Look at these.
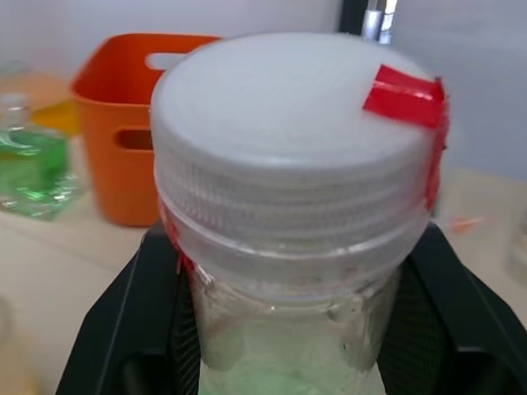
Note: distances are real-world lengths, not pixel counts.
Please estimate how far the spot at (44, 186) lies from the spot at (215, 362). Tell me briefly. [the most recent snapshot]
Just about 43.3 centimetres.

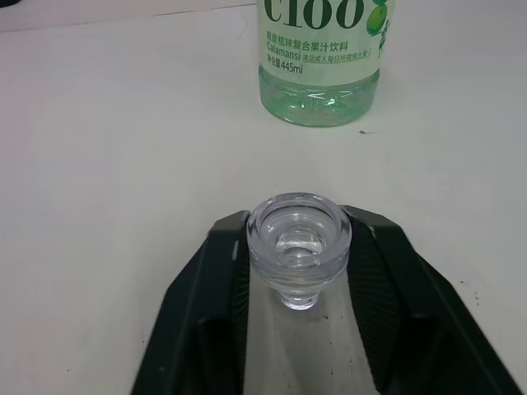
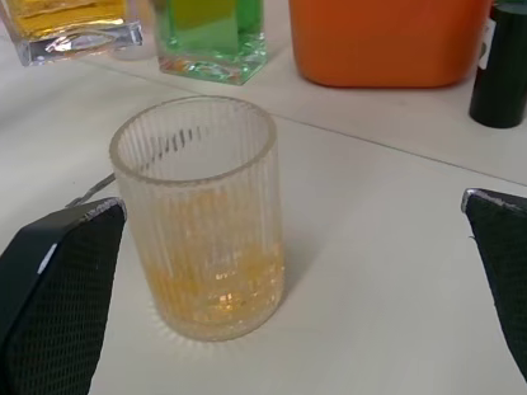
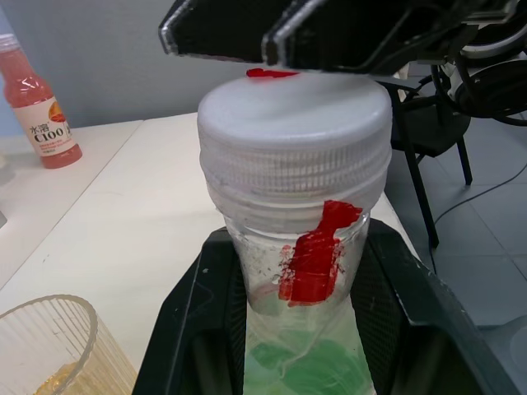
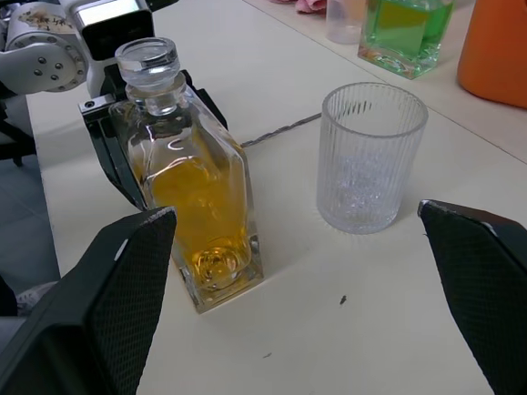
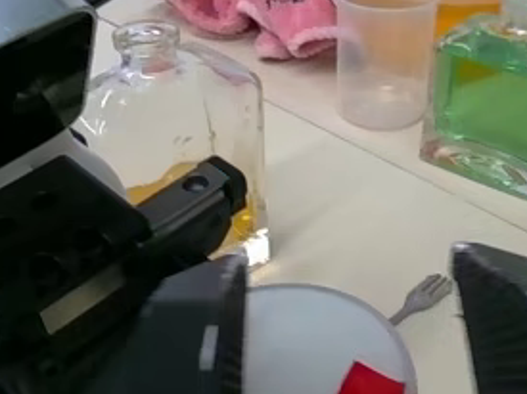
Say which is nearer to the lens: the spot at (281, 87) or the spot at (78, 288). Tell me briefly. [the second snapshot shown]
The spot at (78, 288) is nearer.

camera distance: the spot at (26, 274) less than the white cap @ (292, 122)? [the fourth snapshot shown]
No.

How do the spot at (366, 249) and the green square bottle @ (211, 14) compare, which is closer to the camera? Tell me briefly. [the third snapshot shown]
That's the spot at (366, 249).

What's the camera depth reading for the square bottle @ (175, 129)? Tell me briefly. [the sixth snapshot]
It's roughly 33.7 centimetres from the lens.

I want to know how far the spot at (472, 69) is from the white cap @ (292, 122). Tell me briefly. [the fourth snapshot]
The distance is about 27.2 centimetres.

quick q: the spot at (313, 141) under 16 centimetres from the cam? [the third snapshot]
No.

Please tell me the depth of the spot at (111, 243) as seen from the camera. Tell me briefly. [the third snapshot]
Around 9.4 centimetres.

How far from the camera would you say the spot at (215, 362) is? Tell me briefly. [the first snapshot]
Close to 7.7 centimetres.

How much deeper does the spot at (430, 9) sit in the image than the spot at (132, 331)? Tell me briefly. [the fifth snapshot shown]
Depth difference is 31.1 centimetres.

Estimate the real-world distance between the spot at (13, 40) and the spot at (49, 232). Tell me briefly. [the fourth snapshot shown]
I'd say 28.7 centimetres.

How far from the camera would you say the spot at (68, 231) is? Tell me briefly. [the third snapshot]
About 7.1 centimetres from the camera.

